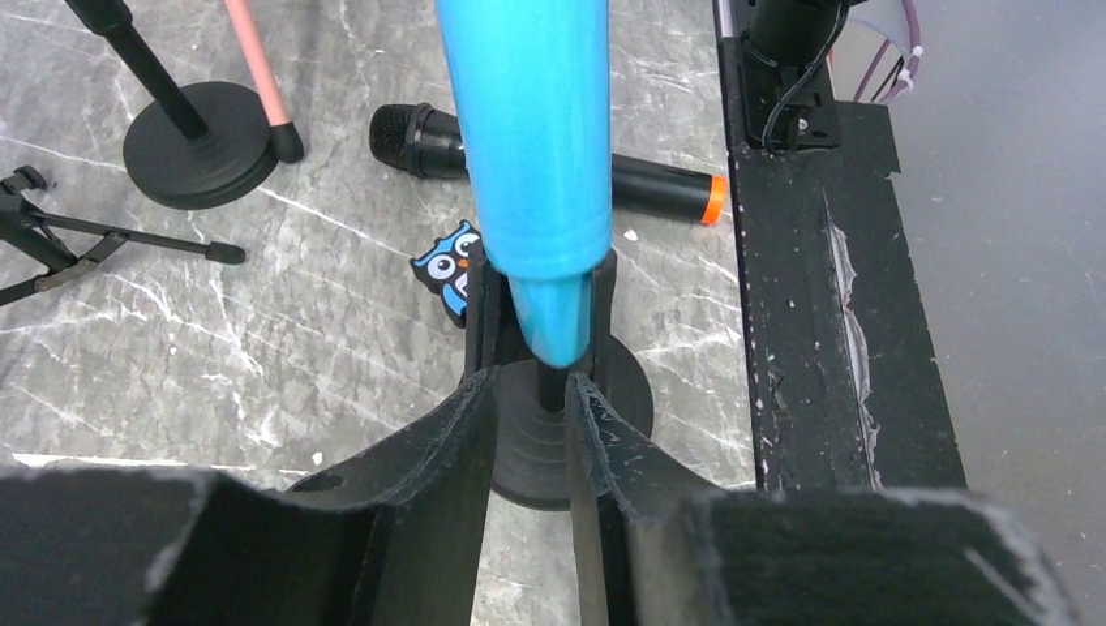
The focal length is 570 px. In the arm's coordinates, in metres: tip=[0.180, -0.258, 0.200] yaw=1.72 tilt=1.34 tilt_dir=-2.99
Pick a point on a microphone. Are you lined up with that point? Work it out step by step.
Microphone: at (416, 144)
Spot straight below the gripper: (543, 490)
Gap right in the image ≈ -0.088 m
Gap up in the image ≈ 0.215 m
Image right, in the arm's axes = (cos(yaw), sin(yaw)) = (cos(1.72), sin(1.72)) = (-0.149, 0.989)
Image up, in the arm's axes = (-sin(yaw), cos(yaw)) = (-0.989, -0.149)
Move = gap right × image right + gap up × image up = -0.088 × (-0.149, 0.989) + 0.215 × (-0.989, -0.149) = (-0.200, -0.119) m
Target = tip + move = (0.180, -0.258) + (-0.200, -0.119) = (-0.020, -0.377) m
Length of the move = √((-0.200)² + (-0.119)²) = 0.233 m
Lined up (within 0.02 m)? 0.233 ≥ 0.02, so no
